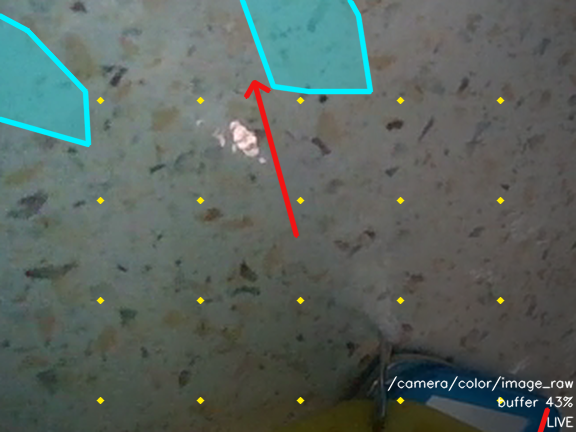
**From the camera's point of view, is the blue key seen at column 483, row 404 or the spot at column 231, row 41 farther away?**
The blue key seen at column 483, row 404

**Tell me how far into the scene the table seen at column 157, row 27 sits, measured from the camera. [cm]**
6.3 centimetres

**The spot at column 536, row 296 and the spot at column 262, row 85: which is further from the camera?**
The spot at column 536, row 296

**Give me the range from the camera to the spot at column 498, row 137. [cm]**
8.9 centimetres

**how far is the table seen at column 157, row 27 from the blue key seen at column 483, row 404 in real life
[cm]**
7.9 centimetres

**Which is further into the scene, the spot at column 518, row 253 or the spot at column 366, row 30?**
The spot at column 518, row 253

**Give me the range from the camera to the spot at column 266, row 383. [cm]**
8.9 centimetres

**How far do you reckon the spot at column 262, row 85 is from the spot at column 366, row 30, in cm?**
1.3 centimetres

